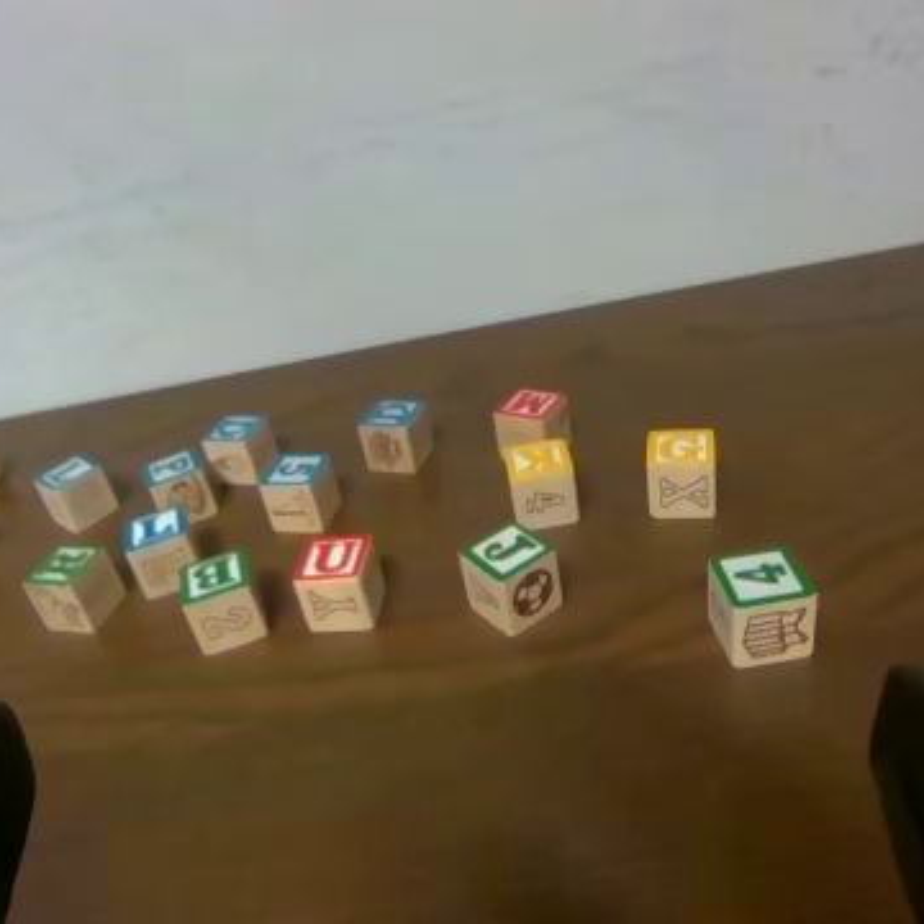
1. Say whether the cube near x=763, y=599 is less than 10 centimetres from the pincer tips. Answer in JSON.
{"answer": false}
